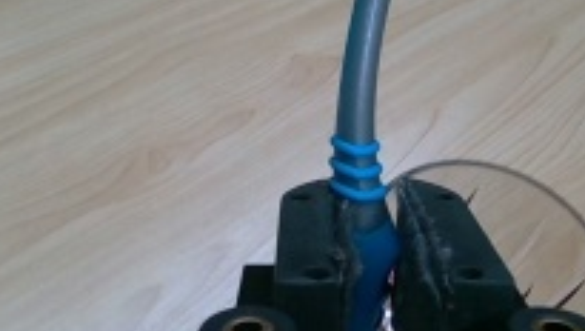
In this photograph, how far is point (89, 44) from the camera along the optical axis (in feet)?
1.145

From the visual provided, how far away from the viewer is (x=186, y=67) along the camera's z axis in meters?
0.347

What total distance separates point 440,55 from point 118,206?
20.9cm

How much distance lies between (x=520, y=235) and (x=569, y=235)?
0.068 feet

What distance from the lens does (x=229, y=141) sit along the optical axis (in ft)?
1.049

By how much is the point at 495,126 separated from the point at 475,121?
0.45 inches

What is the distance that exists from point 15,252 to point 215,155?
0.336 feet

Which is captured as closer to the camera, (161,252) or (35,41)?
(161,252)

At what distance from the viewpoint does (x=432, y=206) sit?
0.099 metres

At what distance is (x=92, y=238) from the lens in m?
0.278

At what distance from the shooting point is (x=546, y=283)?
20.9 cm

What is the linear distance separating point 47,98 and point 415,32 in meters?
0.217

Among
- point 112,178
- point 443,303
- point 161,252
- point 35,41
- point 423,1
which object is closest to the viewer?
point 443,303

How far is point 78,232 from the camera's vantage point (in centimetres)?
27.9

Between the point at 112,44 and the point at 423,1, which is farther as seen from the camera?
the point at 423,1

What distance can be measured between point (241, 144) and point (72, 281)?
0.106 m

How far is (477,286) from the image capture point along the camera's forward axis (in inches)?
3.00

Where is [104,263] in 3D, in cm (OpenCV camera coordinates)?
(-8.3, 4.4, 27.1)

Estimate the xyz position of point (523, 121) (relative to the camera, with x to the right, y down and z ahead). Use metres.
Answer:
(0.132, -0.025, 0.350)

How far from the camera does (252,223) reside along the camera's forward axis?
29.2 cm

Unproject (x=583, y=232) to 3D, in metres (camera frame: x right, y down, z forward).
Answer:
(0.089, 0.020, 0.185)

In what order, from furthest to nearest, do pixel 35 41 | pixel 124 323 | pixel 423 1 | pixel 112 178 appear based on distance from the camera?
pixel 423 1, pixel 35 41, pixel 112 178, pixel 124 323

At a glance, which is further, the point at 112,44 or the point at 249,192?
the point at 112,44
